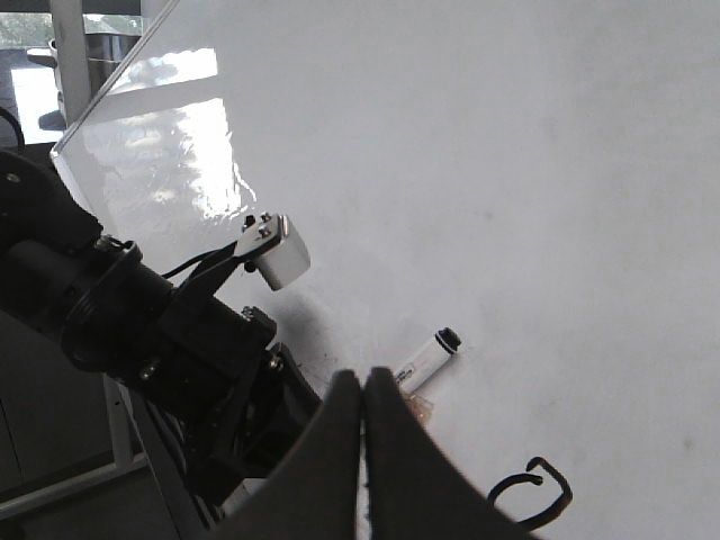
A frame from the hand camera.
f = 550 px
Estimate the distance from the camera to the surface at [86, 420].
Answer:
1.370 m
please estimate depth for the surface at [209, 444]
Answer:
0.248 m
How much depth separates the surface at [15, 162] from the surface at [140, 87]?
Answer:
0.423 m
